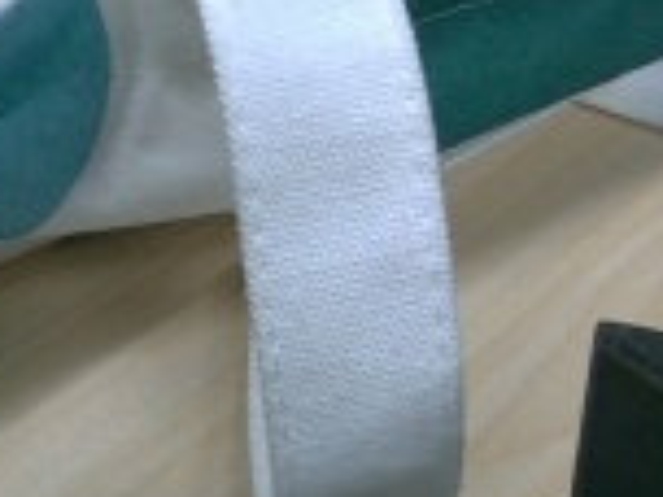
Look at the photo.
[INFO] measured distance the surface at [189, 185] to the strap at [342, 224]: 6 centimeters
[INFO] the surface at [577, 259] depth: 20 centimeters
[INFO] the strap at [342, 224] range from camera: 10 centimeters
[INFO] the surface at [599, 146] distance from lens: 22 centimeters
